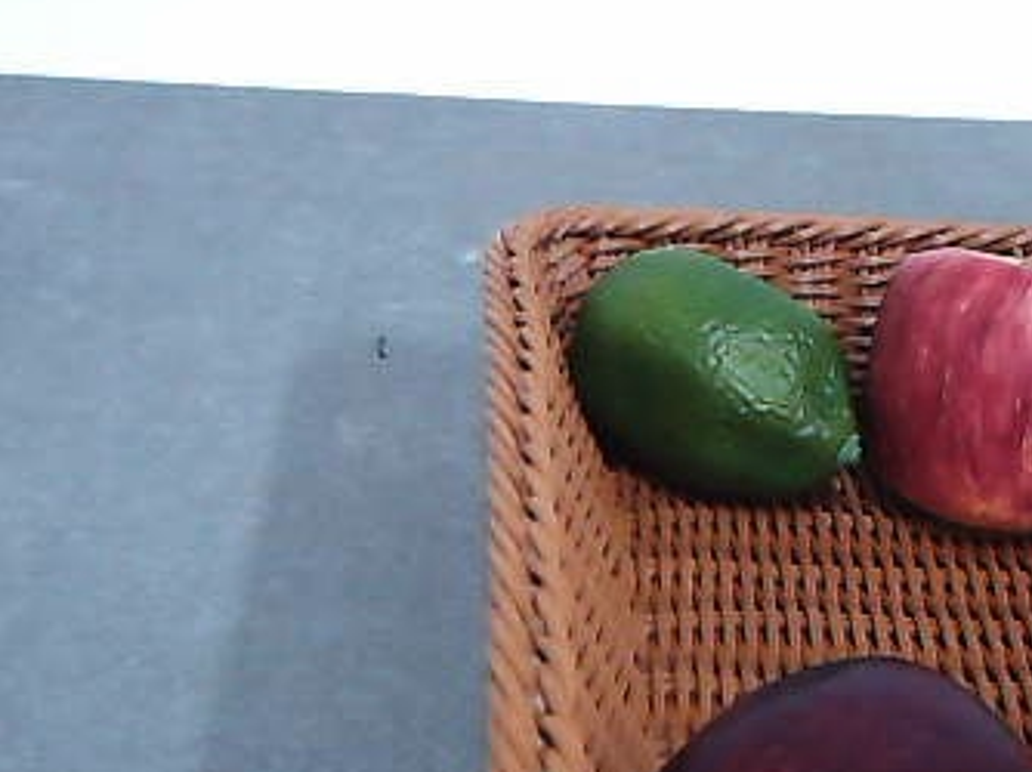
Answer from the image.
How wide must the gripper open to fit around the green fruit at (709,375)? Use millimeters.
About 57mm.
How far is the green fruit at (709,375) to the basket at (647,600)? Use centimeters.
About 5.9cm.
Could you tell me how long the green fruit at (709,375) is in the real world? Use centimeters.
About 8.1cm.
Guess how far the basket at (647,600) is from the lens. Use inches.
About 13.2in.
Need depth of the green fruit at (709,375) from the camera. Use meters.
About 0.348m.
